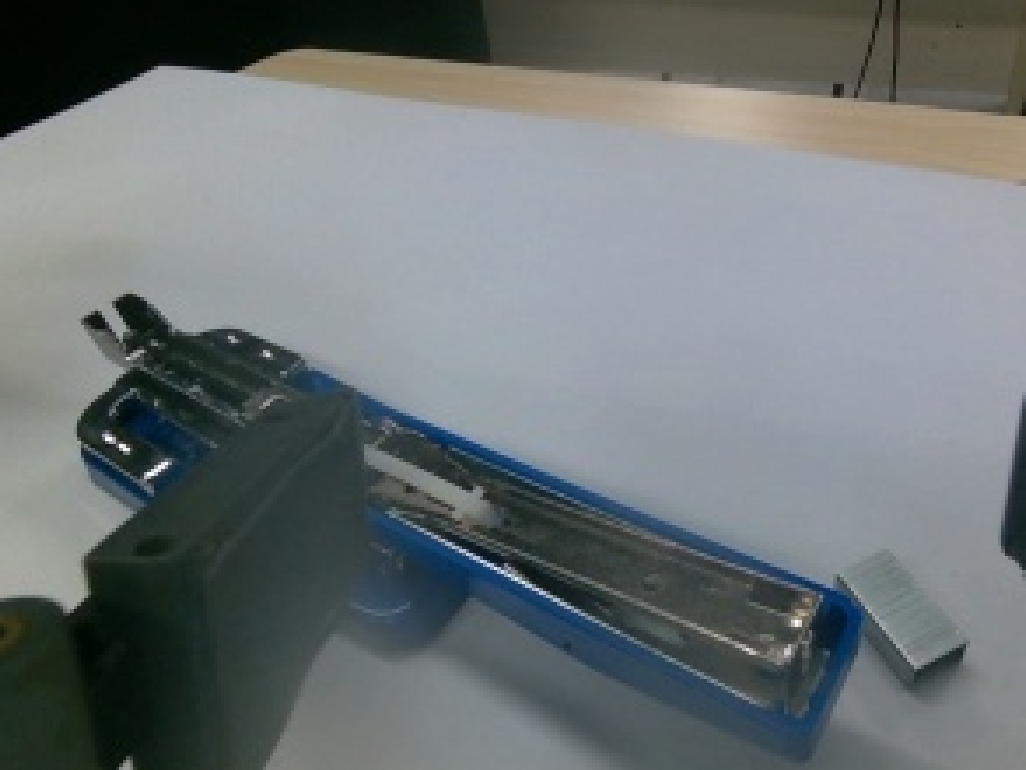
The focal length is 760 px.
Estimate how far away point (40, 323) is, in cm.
28.4
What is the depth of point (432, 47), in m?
1.18
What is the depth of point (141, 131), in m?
0.43
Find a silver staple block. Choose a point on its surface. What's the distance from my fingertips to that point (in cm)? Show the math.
Where the fingertips would meet: pixel (678, 417), depth ~ 11.2 cm
Silver staple block: pixel (922, 642), depth ~ 14.2 cm
Ahead = object depth - fingertip depth = 14.2 - 11.2 = 3.0 cm
Right of the fingertips ~ 4.8 cm
Down from the fingertips ~ 4.4 cm
Straight-line distance = sqrt(ahead**2 + right**2 + down**2) = sqrt(3.0**2 + 4.8**2 + 4.4**2) = 7.2 cm
